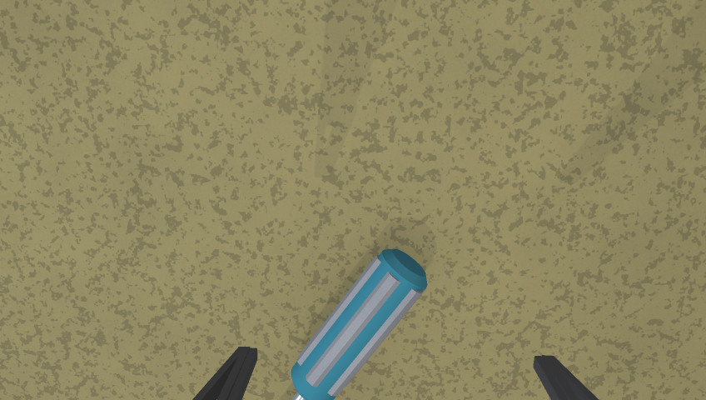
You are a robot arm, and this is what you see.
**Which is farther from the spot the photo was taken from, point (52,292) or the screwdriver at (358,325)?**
Point (52,292).

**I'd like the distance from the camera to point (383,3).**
17.8 cm.

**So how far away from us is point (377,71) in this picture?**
18.5 cm.

